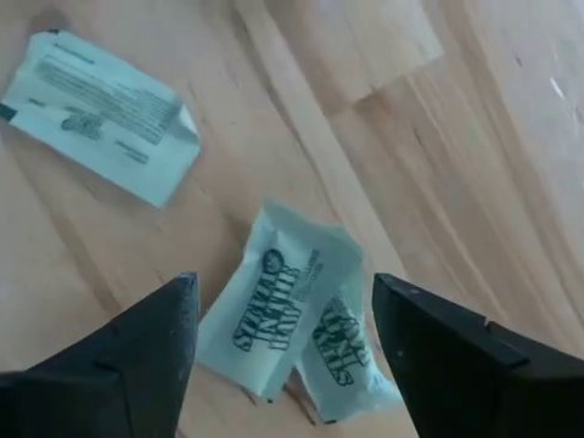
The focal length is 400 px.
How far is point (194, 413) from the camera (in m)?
0.133
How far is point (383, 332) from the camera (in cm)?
9.8
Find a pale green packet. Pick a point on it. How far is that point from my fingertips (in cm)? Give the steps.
Where the fingertips would meet: pixel (291, 287), depth ≈ 10.9 cm
Pale green packet: pixel (299, 262), depth ≈ 12.6 cm
Ahead = object depth − fingertip depth = 12.6 − 10.9 = 1.7 cm
Right of the fingertips ≈ 0.4 cm
Down from the fingertips ≈ -0.5 cm
Straight-line distance = √(ahead² + right² + down²) = √(1.7² + 0.4² + (-0.5)²) = 1.8 cm
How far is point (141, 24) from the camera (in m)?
0.125
